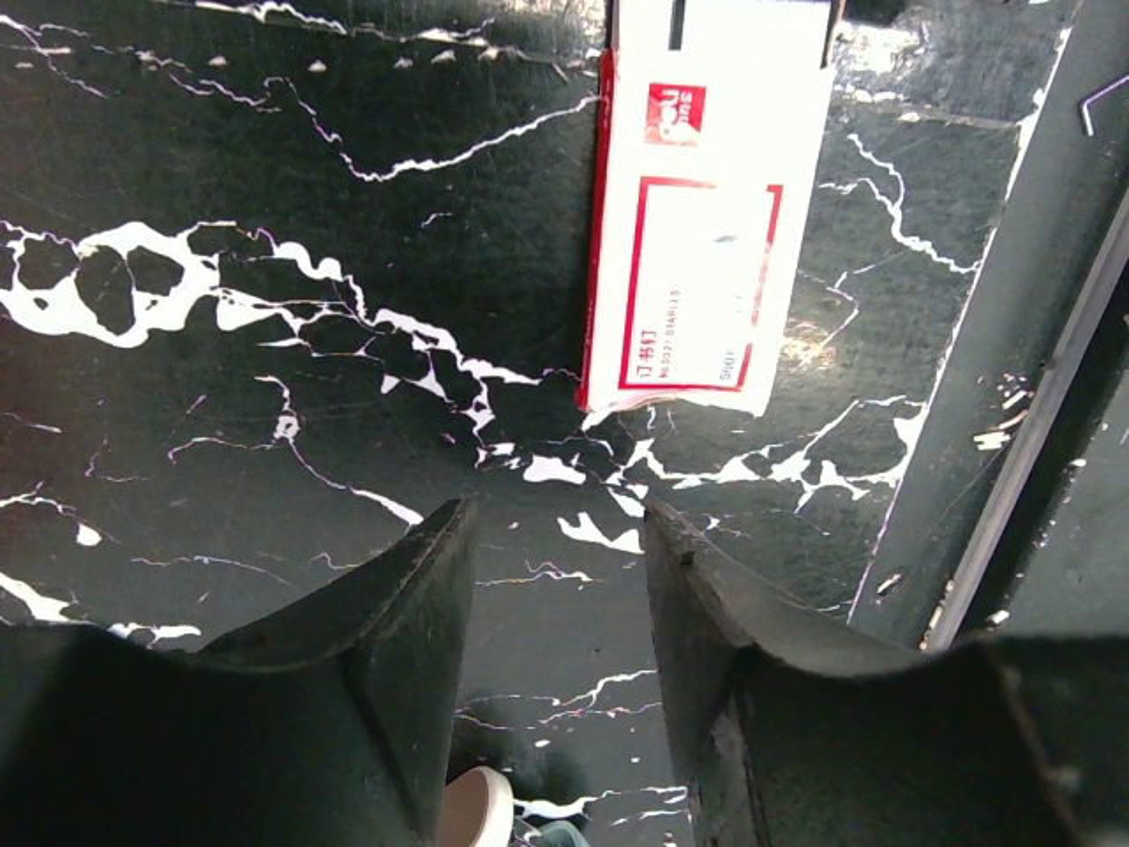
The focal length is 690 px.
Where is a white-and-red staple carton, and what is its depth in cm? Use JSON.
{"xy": [711, 124], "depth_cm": 12.0}
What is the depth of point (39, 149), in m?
0.12
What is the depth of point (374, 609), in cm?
8.7
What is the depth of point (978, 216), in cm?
14.3
